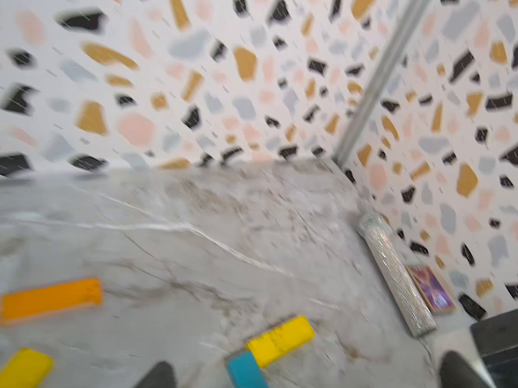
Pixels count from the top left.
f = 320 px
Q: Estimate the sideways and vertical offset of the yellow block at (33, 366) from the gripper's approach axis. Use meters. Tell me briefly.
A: The gripper should go 0.239 meters left and 0.171 meters down.
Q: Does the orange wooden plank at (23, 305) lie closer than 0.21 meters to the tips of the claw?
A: No
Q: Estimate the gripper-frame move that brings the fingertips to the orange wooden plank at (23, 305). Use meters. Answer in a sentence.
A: Move the gripper 0.274 meters left, 0.148 meters down and 0.177 meters forward.
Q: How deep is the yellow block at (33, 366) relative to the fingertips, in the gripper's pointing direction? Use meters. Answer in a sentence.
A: Counting only the direction the gripper points, the yellow block at (33, 366) is ahead of the jaw tips by 0.130 meters.
